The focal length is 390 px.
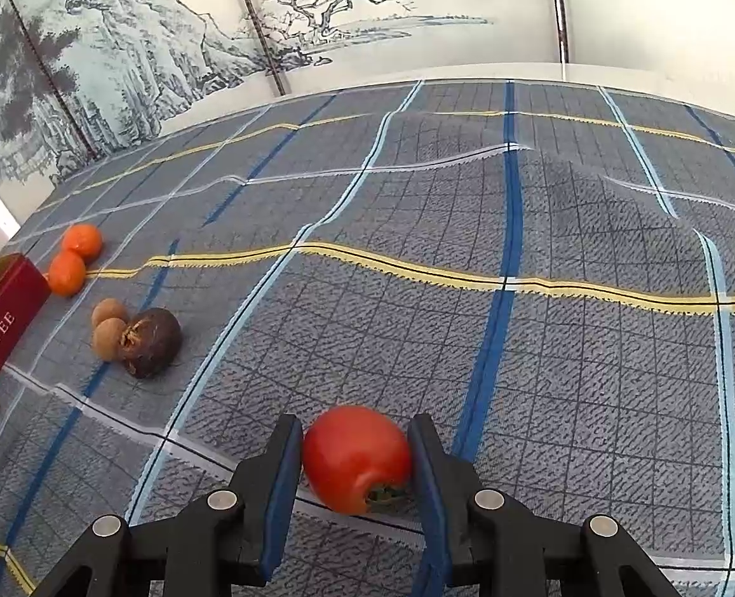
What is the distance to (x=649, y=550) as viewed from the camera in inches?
3.01

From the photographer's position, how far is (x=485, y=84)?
36.3cm

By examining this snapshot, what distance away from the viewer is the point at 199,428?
0.129 metres

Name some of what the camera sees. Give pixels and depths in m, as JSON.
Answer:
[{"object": "red tomato-like fruit", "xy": [354, 456], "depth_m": 0.095}, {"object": "grey checked cloth", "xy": [573, 338], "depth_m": 0.134}]

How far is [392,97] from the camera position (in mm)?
379

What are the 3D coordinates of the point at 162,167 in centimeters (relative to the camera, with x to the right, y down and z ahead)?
(-25.3, -16.8, 42.1)

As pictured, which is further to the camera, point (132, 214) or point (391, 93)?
point (391, 93)

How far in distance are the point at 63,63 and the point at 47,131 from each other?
19.6 cm

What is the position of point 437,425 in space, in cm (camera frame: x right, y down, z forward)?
(2.4, 4.3, 12.6)

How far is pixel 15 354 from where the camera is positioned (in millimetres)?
230

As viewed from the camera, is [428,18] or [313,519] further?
[428,18]

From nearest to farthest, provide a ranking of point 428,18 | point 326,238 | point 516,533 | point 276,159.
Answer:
point 516,533 < point 326,238 < point 276,159 < point 428,18

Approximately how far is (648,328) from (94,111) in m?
0.962

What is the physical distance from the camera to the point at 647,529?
8.1 centimetres

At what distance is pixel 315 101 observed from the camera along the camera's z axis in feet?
1.427

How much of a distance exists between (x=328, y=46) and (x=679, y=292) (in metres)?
0.629

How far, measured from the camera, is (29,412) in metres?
0.177

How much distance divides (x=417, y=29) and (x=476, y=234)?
0.506 metres
